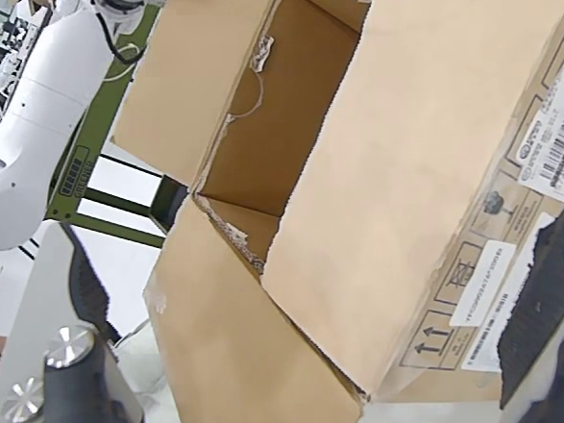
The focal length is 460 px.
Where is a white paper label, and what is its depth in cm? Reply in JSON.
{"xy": [483, 284], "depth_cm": 24.5}
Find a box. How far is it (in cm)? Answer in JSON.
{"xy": [355, 114], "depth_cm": 28.6}
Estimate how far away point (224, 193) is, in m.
0.473
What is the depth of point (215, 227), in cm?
39.3
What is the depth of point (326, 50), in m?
0.480
